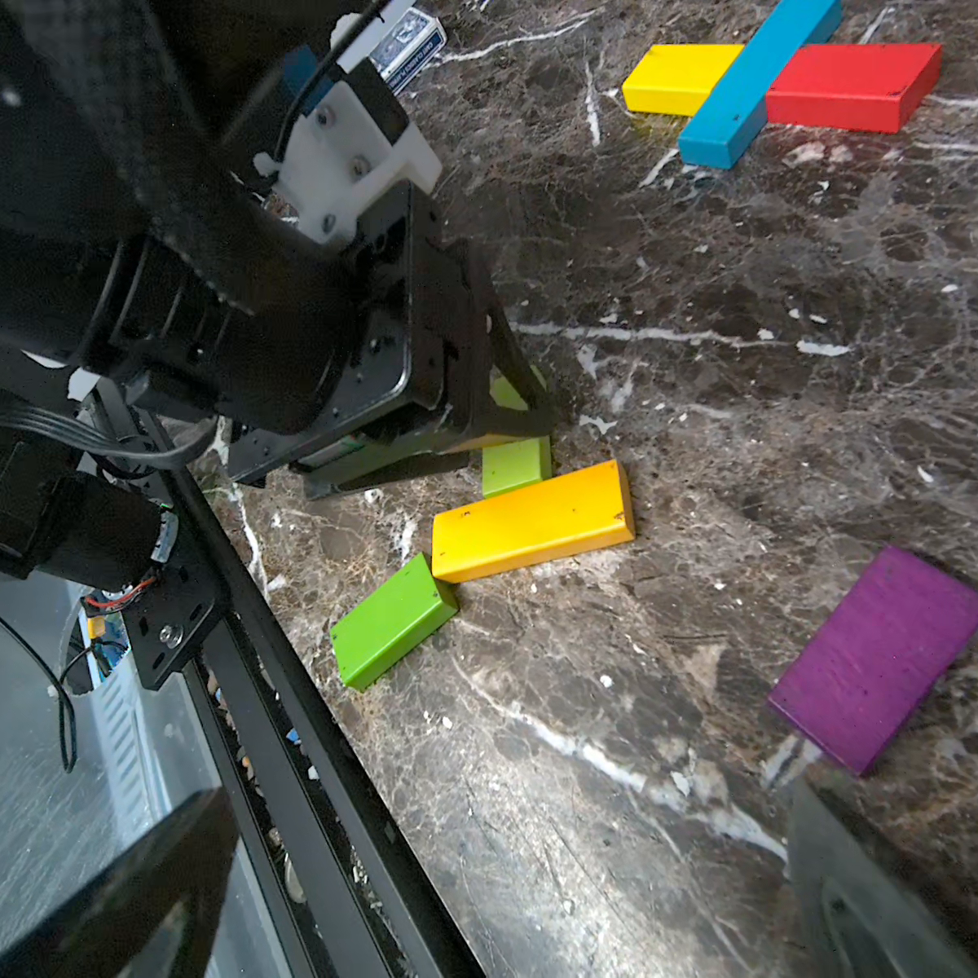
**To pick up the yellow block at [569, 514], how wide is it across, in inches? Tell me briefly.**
Measured across, the yellow block at [569, 514] comes to 1.2 inches.

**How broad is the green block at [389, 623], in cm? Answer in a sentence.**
The breadth of the green block at [389, 623] is about 3.1 centimetres.

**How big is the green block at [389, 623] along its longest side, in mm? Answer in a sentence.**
A ruler laid along the green block at [389, 623] would read about 61 millimetres.

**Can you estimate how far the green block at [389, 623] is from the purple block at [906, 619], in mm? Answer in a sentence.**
The segment joining the purple block at [906, 619] and the green block at [389, 623] has a length of 191 millimetres.

